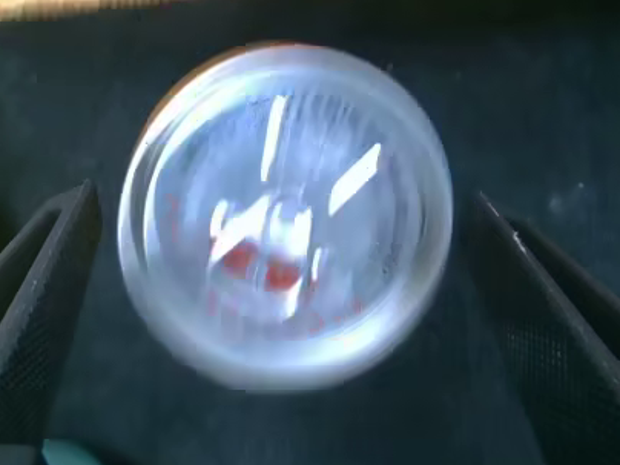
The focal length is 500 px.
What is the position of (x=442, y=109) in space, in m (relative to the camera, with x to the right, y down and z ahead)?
(0.044, -0.041, 0.175)

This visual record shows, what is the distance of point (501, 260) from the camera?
110 millimetres

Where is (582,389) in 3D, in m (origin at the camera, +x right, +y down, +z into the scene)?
(0.043, 0.025, 0.085)

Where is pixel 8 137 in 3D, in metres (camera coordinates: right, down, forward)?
(-0.101, -0.032, 0.155)

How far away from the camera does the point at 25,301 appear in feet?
0.271

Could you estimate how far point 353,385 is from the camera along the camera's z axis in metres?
0.197

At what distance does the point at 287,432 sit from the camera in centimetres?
19.8

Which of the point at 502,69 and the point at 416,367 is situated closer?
the point at 502,69

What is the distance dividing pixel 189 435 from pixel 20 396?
0.126m

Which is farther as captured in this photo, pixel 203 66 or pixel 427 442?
pixel 427 442

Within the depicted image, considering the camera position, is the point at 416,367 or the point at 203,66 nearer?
the point at 203,66

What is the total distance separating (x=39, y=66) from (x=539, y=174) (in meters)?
0.173

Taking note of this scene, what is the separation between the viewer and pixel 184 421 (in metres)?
0.190

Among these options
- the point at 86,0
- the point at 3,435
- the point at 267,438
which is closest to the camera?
the point at 3,435

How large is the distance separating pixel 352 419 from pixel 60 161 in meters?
0.146

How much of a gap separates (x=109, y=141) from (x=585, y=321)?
0.141 m

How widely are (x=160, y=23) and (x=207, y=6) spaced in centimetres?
1.6

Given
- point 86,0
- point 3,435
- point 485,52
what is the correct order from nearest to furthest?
point 3,435
point 86,0
point 485,52

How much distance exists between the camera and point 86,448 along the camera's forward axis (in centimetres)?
18.8

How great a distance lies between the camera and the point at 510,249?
10.6cm

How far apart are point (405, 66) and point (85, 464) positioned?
18.8 cm

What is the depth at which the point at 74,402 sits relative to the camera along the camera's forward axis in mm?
180

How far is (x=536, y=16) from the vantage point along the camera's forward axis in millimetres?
172
